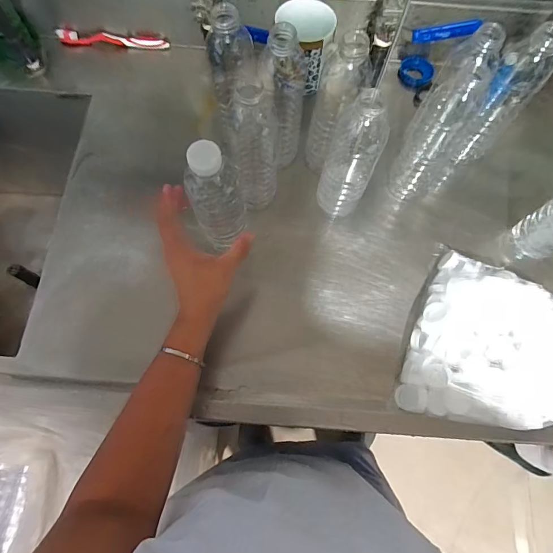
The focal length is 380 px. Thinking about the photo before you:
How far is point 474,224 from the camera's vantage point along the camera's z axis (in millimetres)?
568

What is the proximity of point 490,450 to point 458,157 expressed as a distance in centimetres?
110.0

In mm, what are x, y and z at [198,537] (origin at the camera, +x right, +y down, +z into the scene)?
(-47, 158, 228)

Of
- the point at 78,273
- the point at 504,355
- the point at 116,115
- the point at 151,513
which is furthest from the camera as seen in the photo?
the point at 116,115

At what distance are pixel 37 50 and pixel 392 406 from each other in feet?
2.616

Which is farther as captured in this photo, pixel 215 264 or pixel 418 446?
pixel 418 446

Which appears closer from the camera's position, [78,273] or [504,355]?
[504,355]

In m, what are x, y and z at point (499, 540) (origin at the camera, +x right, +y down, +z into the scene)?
(0.690, 0.819, 1.166)

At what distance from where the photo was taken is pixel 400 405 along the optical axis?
464 mm

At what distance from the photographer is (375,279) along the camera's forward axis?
1.759 feet

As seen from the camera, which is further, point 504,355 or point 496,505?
point 496,505

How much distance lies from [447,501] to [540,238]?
1056 mm

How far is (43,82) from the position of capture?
68.1cm

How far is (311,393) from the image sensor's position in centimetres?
48.3

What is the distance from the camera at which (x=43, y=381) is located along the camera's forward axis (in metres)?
0.495

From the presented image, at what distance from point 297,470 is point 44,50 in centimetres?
77.3

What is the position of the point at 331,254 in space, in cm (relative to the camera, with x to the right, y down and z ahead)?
(8.1, -3.2, 55.2)

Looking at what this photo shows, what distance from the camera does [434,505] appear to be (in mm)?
1192

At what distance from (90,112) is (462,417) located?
681mm

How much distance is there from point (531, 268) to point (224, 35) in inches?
20.80

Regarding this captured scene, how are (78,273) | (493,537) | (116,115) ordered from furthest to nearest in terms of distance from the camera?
(493,537) > (116,115) > (78,273)

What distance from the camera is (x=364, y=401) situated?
47.6 cm

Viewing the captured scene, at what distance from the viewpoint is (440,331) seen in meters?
0.479
